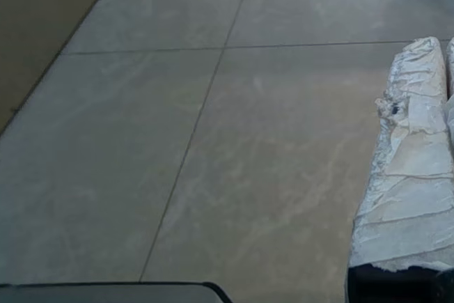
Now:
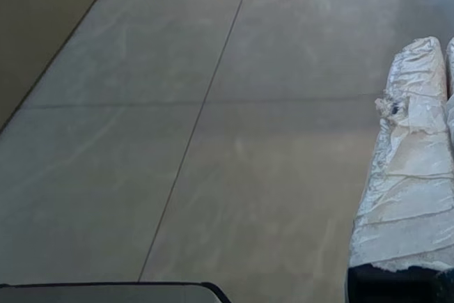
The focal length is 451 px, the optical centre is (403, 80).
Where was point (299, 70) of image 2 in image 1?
[308, 21]
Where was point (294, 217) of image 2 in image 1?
[307, 137]
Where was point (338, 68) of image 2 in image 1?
[343, 19]
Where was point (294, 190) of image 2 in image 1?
[307, 116]
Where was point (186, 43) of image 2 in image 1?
[206, 0]
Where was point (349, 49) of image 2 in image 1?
[354, 4]
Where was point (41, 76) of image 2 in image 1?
[77, 29]
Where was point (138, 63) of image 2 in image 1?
[164, 17]
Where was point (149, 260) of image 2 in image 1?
[182, 170]
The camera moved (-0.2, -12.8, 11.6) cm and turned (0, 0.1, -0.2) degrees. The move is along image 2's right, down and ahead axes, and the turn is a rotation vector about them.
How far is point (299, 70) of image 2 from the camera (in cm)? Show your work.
In image 1: (308, 21)
Lens distortion: small
Without the rotation = (308, 21) rotated by (0, -0.1, 0.2) degrees = (307, 21)
Shift in y = 21 - 70 = -49 px
Pixels from centre = 21 - 80 = -59 px
Depth = (focal length × move down - pixels from centre × move ahead) / shift = (451 × (-12.8) - (-59) × 11.6) / (-49) = (-5772.8 - (-684.4)) / (-49) = -5088.4 / (-49) = 103.8 cm
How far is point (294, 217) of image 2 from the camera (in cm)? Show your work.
In image 1: (307, 137)
Lens distortion: small
Without the rotation = (307, 137) rotated by (0, -0.1, 0.2) degrees = (306, 137)
Shift in y = 137 - 217 = -80 px
Pixels from centre = 137 - 80 = 57 px
Depth = (focal length × move down - pixels from centre × move ahead) / shift = (451 × (-12.8) - 57 × 11.6) / (-80) = (-5772.8 - 661.2) / (-80) = -6434 / (-80) = 80.4 cm
